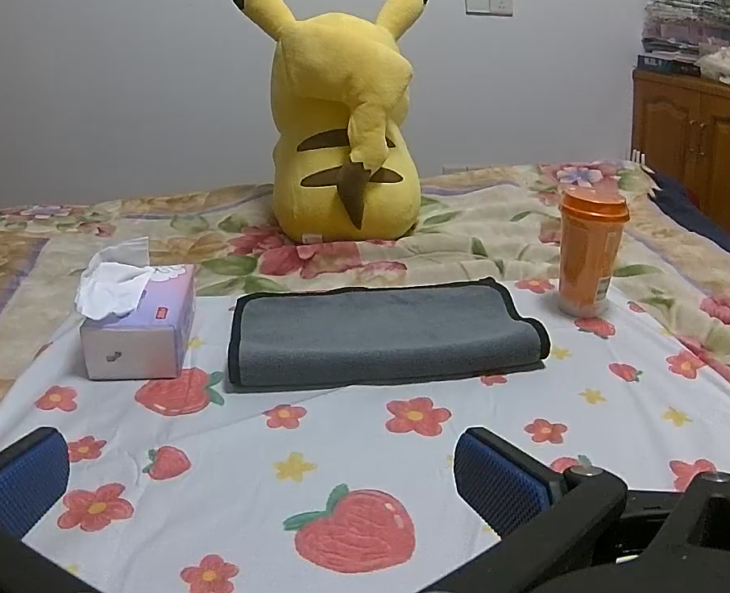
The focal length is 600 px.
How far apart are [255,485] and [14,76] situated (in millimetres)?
1765

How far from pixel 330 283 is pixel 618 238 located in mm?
365

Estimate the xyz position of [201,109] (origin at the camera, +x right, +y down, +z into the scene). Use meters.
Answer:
(-0.495, -0.583, 1.753)

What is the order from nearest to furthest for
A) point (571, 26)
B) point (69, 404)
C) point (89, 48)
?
point (69, 404), point (89, 48), point (571, 26)

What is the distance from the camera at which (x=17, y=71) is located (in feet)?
5.150

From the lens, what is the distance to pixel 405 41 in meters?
1.794

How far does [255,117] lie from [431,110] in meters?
0.572

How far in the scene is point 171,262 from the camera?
0.862 metres

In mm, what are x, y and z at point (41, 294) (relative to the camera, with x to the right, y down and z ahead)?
(-422, -2, 707)

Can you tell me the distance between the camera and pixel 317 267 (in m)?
0.818

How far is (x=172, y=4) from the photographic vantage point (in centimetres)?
160.2

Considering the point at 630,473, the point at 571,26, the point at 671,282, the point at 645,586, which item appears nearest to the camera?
the point at 645,586

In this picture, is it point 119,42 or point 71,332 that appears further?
point 119,42

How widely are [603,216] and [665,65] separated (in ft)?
5.062

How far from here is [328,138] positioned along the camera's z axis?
0.880 meters

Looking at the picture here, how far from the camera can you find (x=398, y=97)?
2.814 ft

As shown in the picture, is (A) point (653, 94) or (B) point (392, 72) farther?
(A) point (653, 94)

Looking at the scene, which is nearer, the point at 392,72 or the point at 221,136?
the point at 392,72

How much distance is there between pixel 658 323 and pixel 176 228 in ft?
2.538

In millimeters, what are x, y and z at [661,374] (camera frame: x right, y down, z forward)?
(297, 75, 541)

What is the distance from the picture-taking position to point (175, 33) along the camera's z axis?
1639 millimetres

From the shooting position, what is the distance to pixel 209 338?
23.60 inches

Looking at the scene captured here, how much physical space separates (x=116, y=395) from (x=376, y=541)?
0.904 ft
